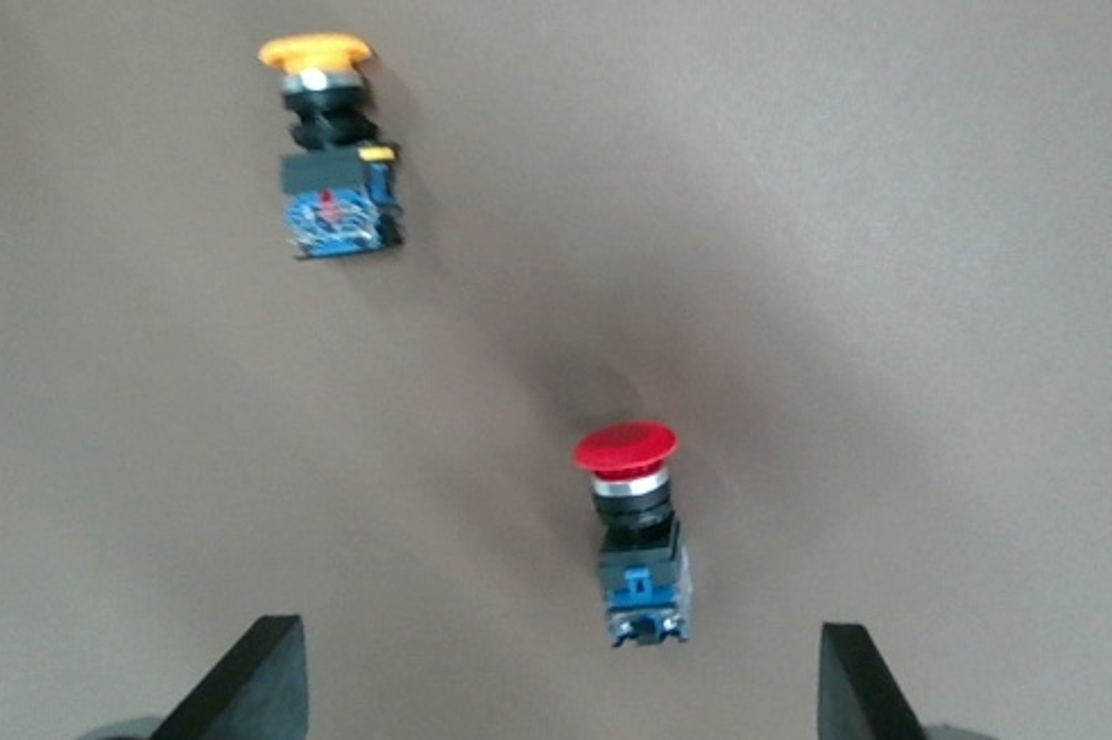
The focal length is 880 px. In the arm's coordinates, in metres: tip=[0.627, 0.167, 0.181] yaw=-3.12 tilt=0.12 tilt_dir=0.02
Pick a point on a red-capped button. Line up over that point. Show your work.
Red-capped button: pixel (626, 451)
Where the gripper would land: (648, 439)
Offset right in the image ≈ -0.007 m
Offset up in the image ≈ -0.003 m
Image right, in the arm's axes = (cos(yaw), sin(yaw)) = (cos(-3.12), sin(-3.12)) = (-1.000, -0.022)
Image up, in the arm's axes = (-sin(yaw), cos(yaw)) = (0.022, -1.000)
Move = offset right × image right + offset up × image up = -0.007 × (-1.000, -0.022) + (-0.003) × (0.022, -1.000) = (0.007, 0.003) m
Goal = tip + move = (0.627, 0.167) + (0.007, 0.003) = (0.634, 0.170) m
Length of the move = √(0.007² + 0.003²) = 0.008 m
Lined up before the move (within 0.02 m)? 0.008 < 0.02, so yes
